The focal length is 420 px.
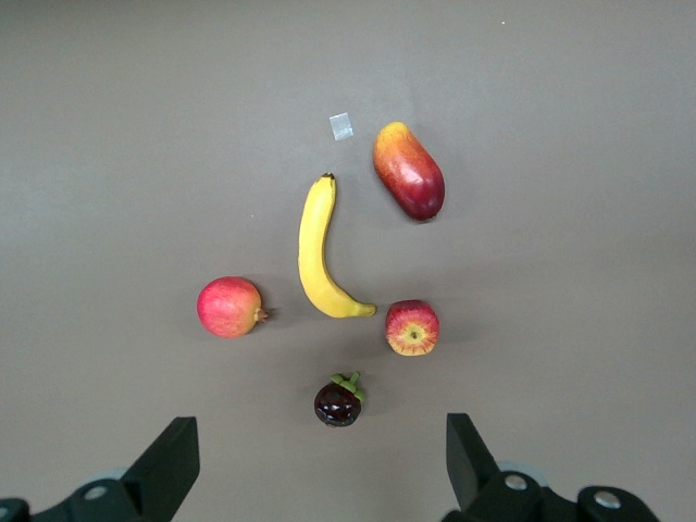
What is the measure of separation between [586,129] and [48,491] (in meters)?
0.92

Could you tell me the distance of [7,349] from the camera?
599 mm

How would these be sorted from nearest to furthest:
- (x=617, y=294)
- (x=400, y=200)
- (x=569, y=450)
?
(x=400, y=200) → (x=617, y=294) → (x=569, y=450)

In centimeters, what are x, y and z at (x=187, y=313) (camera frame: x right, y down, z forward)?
(-22.5, 6.6, 57.9)

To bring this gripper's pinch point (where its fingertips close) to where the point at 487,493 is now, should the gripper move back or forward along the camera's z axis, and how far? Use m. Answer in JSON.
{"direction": "back", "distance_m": 0.061}

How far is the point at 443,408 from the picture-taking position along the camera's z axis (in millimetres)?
584

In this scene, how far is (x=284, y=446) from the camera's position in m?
0.60

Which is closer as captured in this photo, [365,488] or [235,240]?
[235,240]

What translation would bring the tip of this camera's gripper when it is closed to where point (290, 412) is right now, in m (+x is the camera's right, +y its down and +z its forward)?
(-0.075, 0.146, 0.431)

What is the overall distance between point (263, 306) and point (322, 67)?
1.034ft

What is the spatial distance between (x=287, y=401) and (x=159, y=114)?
0.42 meters

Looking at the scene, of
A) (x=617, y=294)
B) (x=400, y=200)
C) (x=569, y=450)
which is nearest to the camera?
(x=400, y=200)

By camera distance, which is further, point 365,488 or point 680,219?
point 365,488

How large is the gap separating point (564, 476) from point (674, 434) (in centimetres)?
15.8

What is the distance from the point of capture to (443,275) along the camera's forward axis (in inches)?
21.78

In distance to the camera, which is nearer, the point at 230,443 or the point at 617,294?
the point at 617,294

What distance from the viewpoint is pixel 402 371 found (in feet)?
1.90

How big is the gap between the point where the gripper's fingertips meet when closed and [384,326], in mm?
406

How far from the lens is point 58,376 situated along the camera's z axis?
1.979 ft

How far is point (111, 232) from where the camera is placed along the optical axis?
564 millimetres

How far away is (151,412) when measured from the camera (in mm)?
606

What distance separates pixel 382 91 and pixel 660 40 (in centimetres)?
33.3

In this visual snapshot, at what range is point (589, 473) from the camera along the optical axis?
0.59m

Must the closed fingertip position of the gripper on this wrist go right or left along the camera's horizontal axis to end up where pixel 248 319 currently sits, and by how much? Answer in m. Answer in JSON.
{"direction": "left", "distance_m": 0.116}

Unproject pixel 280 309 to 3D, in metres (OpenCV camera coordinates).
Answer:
(-0.097, 0.059, 0.572)

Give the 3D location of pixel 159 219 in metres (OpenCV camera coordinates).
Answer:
(-0.255, -0.062, 0.558)

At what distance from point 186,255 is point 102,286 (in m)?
0.13
